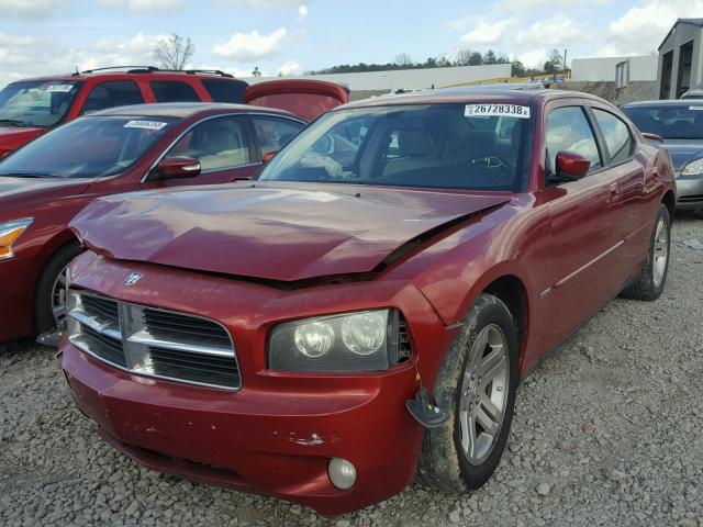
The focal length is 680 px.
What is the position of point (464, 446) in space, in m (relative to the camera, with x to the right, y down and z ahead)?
(0.43, 0.70, 2.61)

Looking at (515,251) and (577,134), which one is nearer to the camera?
(515,251)

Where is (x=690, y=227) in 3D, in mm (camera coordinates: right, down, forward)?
(4235, -446, 8555)

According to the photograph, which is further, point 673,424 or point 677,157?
point 677,157

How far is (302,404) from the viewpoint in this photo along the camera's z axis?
215cm

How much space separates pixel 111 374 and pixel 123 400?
176 mm

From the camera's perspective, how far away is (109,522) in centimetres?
264

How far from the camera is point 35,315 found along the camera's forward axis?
4.22 m

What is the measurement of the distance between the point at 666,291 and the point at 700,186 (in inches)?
141

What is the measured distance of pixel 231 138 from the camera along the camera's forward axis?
5805mm

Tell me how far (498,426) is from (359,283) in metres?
1.05

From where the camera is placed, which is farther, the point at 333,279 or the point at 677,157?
the point at 677,157

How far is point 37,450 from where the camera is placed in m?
3.20

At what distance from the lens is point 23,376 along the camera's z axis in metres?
4.04

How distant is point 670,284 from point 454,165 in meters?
3.38

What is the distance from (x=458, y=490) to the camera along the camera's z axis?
2.59 metres

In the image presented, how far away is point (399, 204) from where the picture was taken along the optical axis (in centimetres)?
304

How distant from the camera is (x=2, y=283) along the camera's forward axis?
13.2 feet

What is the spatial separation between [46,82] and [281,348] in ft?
26.7

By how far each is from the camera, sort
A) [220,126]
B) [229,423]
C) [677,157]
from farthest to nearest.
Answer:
1. [677,157]
2. [220,126]
3. [229,423]

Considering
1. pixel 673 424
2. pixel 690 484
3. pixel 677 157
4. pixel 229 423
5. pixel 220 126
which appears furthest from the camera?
pixel 677 157

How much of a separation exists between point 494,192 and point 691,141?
7.64 m

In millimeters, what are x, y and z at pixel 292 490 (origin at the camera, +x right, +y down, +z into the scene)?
(-193, 745, 2248)
